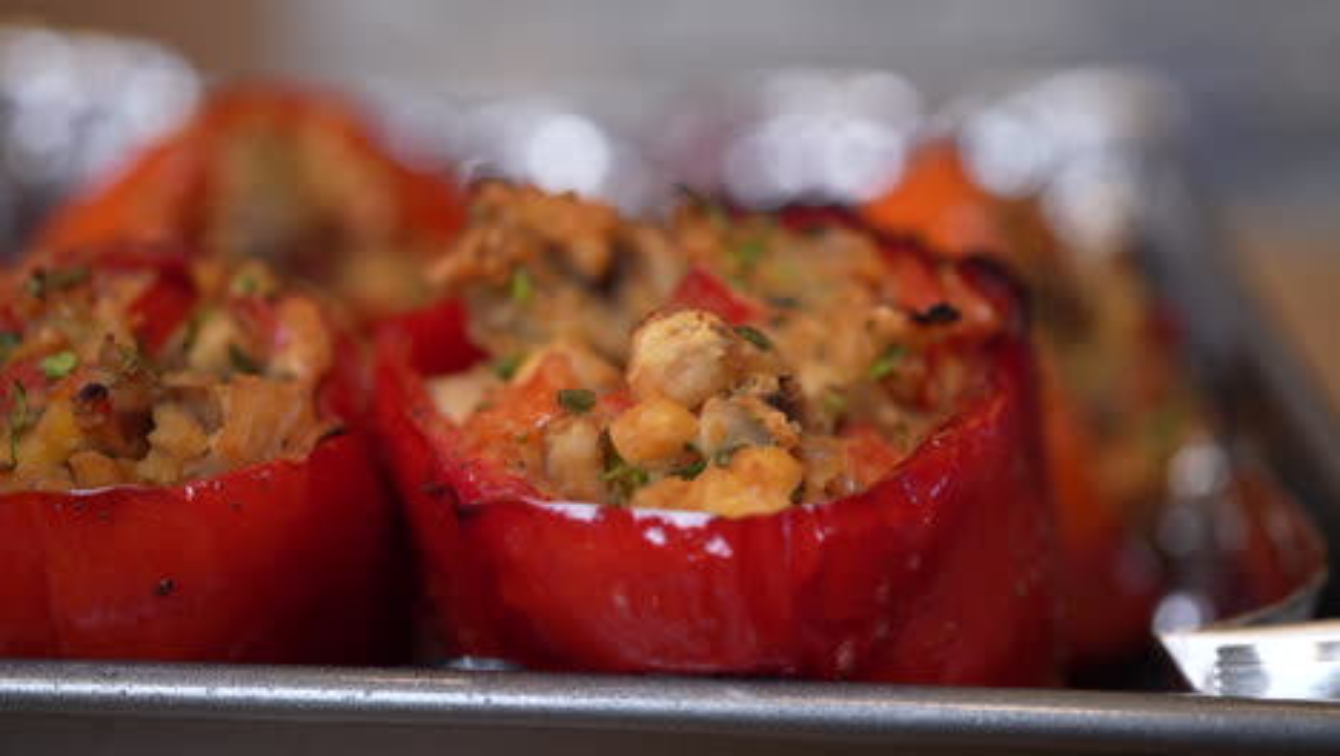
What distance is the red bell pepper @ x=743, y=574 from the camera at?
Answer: The range from the camera to the red bell pepper @ x=743, y=574 is 10.0 inches.
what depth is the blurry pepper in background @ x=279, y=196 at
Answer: Measured from the camera, the blurry pepper in background @ x=279, y=196 is 15.9 inches away.
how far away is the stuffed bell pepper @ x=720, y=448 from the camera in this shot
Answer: Seen from the camera, the stuffed bell pepper @ x=720, y=448 lies at a depth of 10.3 inches.
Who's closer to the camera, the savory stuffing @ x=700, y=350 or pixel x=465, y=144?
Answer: Comparing the savory stuffing @ x=700, y=350 and pixel x=465, y=144, the smaller distance from the camera belongs to the savory stuffing @ x=700, y=350.
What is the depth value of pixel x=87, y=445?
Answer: Looking through the camera, pixel x=87, y=445 is about 10.5 inches away.
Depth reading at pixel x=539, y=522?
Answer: The range from the camera to pixel x=539, y=522 is 10.2 inches.
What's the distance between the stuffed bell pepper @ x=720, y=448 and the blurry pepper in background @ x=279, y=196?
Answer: As the crow flies, the stuffed bell pepper @ x=720, y=448 to the blurry pepper in background @ x=279, y=196 is 6.6 inches.
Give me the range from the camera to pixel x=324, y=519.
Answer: The z-distance from the camera to pixel x=324, y=519 is 10.9 inches.
